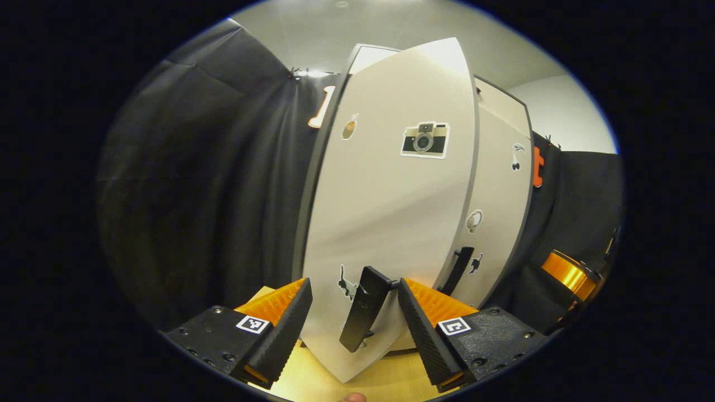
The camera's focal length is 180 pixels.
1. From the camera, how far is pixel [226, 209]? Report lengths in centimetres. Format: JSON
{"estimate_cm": 55.0}
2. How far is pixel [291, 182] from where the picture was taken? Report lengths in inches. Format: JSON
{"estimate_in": 27.8}
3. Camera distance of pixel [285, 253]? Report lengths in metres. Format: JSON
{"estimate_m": 0.741}
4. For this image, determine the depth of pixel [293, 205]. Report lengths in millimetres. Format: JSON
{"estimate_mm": 732}
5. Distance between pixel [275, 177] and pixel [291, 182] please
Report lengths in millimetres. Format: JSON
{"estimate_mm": 77}
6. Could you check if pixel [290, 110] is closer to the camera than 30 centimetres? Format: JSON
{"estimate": false}
